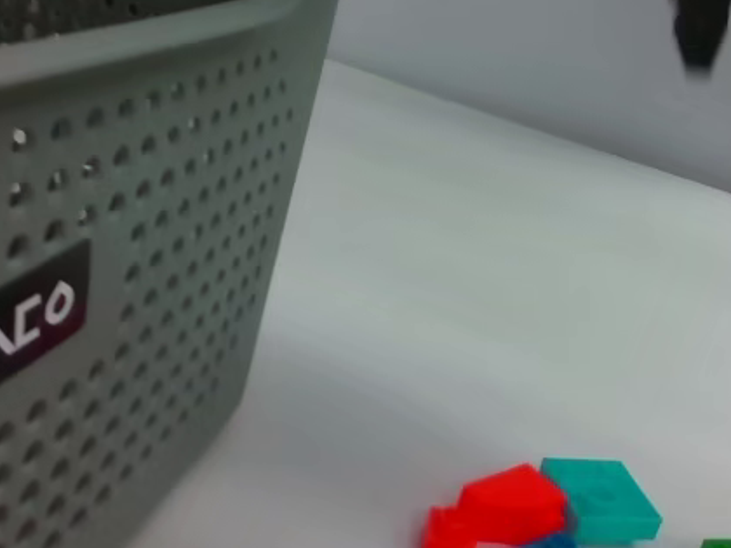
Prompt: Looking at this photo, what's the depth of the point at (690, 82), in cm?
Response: I'd say 79.3 cm.

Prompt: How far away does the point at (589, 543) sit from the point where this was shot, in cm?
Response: Somewhere near 35.4 cm.

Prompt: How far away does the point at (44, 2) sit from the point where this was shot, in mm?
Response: It's roughly 387 mm from the lens.

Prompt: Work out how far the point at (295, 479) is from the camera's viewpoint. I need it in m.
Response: Estimated at 0.352 m.

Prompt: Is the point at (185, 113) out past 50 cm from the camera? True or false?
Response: False.

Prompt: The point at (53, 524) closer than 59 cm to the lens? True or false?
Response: True.

